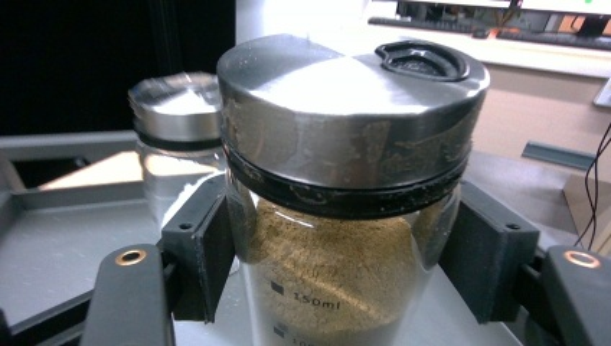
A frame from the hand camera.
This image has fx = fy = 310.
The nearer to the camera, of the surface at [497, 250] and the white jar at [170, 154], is the surface at [497, 250].
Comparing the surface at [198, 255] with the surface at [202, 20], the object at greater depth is the surface at [202, 20].
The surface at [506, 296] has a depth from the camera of 75 millimetres.
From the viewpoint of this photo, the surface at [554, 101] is 1155 millimetres away.
